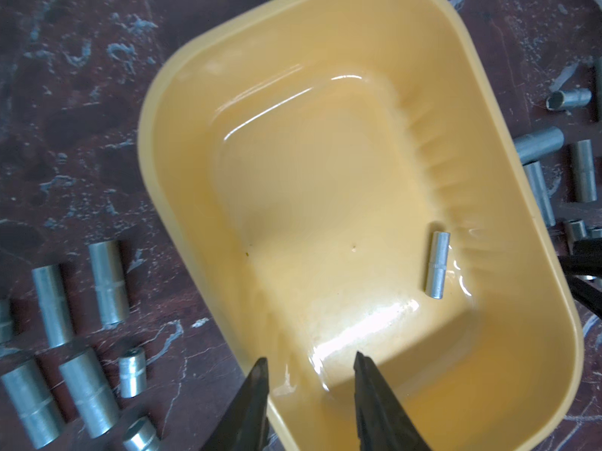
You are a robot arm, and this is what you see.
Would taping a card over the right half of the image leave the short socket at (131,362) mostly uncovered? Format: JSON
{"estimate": "yes"}
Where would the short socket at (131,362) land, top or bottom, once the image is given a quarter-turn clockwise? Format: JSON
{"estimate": "top"}
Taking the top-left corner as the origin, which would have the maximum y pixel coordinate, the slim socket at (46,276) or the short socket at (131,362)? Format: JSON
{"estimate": "the short socket"}
